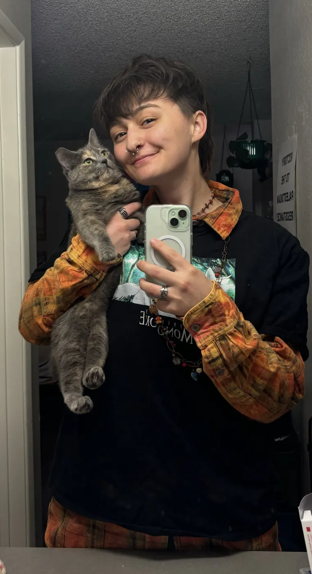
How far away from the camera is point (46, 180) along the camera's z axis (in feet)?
2.62

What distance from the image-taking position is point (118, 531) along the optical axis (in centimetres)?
67

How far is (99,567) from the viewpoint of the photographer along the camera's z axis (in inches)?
25.8

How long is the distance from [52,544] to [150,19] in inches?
35.8

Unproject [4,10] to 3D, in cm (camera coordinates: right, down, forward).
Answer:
(-26, -47, 74)

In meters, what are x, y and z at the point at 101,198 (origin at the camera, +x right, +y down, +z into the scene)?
(-0.09, -0.15, 0.72)

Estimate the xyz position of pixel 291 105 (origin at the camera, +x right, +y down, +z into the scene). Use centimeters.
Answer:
(24, -31, 76)

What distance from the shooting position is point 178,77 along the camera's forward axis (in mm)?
649

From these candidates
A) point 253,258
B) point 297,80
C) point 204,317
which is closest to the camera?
point 204,317

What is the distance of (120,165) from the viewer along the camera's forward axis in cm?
71

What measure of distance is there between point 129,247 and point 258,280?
0.65 feet

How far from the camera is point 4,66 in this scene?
78 centimetres

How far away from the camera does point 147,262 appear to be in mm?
540

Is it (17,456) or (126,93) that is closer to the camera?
(126,93)

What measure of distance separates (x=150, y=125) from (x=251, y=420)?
46 cm

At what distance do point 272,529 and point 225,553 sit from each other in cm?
8

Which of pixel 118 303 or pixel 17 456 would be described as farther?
pixel 17 456

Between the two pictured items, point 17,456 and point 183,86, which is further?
point 17,456

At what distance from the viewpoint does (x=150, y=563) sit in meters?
0.66

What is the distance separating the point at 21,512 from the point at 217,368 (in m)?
0.57

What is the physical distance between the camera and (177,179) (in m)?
0.65

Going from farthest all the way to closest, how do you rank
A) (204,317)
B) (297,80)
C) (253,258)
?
(297,80), (253,258), (204,317)

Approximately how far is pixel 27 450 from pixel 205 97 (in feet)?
2.35
